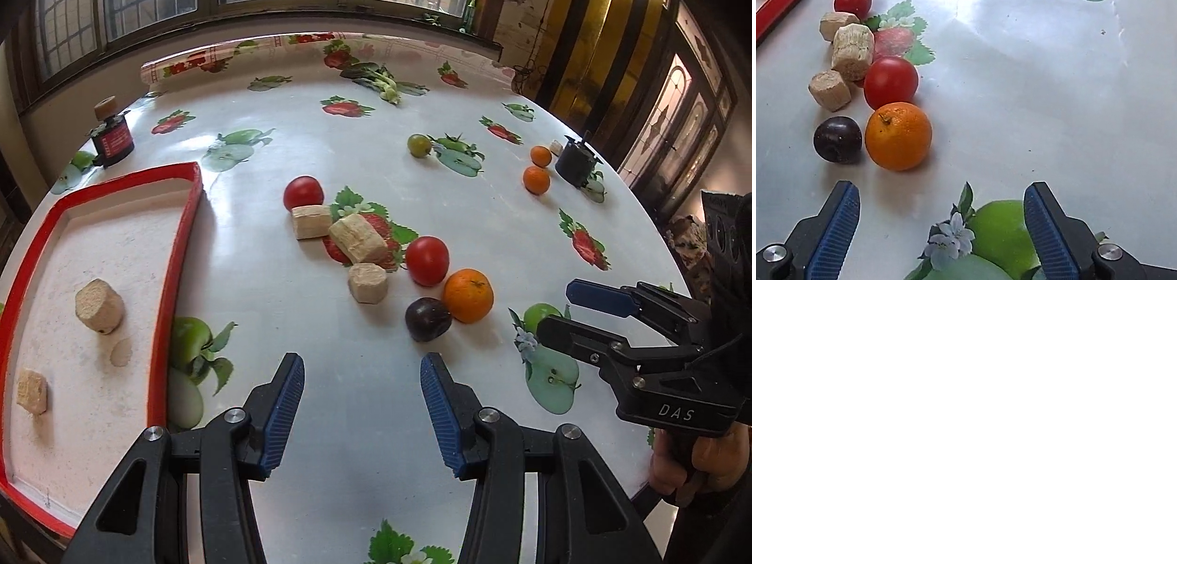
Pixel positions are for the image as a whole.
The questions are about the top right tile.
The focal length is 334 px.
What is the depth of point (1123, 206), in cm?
13.7
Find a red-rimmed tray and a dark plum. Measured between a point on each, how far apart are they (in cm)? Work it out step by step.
Red-rimmed tray: at (758, 30), depth ≈ 28.0 cm
Dark plum: at (838, 139), depth ≈ 17.2 cm
Difference across the image ≈ 14.8 cm
Depth difference = 28.0 − 17.2 = 10.8 cm
Distance = √(difference across the image² + depth difference²) = √(14.8² + 10.8²) = 18.3 cm
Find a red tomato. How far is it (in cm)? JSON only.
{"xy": [891, 82], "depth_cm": 18.6}
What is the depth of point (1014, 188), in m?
0.157
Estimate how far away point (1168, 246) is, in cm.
11.9
